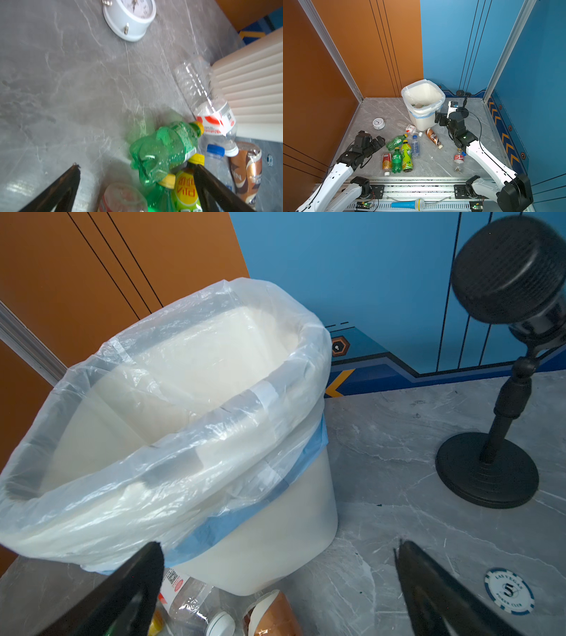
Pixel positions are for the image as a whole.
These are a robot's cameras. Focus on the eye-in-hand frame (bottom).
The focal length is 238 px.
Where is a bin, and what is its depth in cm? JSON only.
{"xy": [297, 505], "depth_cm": 23.0}
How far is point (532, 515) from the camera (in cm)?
29.8
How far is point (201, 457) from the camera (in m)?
0.124
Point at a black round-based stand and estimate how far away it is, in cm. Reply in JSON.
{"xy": [488, 469], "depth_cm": 33.1}
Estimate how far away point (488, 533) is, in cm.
30.0
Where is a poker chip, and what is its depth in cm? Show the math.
Position in the image: (508, 591)
Opposite edges: (496, 605), (521, 578)
Span in pixels = √((521 - 496)² + (605 - 578)²) = 37 px
Real span ≈ 4.1 cm
Depth = focal length × real span / span in pixels = 238 × 4.1 / 37 = 26.4 cm
